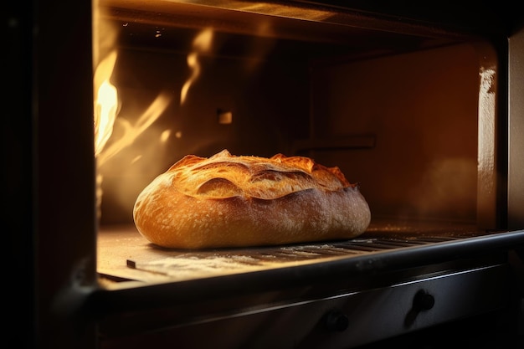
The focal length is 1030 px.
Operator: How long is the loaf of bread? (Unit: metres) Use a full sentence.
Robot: The longest side of the loaf of bread is approximately 0.270 m.
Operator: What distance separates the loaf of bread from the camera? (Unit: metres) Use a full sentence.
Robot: The range from the camera to the loaf of bread is 1.182 m.
